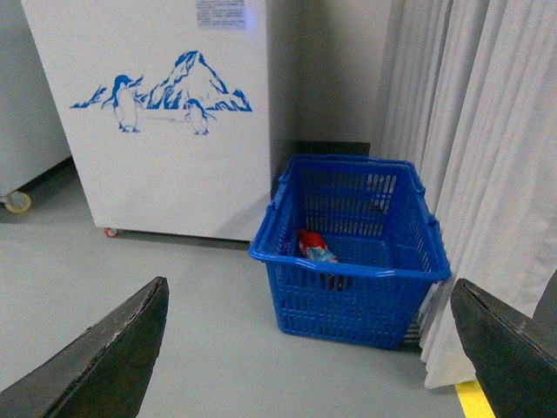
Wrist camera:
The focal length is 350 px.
The actual distance between the drink at (315, 248) and the blue basket at (352, 292) is close to 10 in.
Of pixel (531, 270) and the drink at (315, 248), the one sitting further away is the drink at (315, 248).
Pixel (248, 200) lies at a distance from pixel (126, 366) of about 30 in.
The blue basket at (352, 292) appears at a camera distance of 25 in.
Seen from the camera, pixel (255, 145) lies further off than pixel (460, 268) by about 10 in.
For pixel (264, 228) versus pixel (248, 200), the deeper object is pixel (248, 200).
